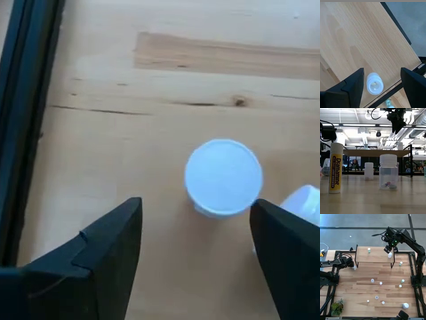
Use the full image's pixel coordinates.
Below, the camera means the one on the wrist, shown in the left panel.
The distance from the camera to the white cap seen at 224,176 is 4 inches.
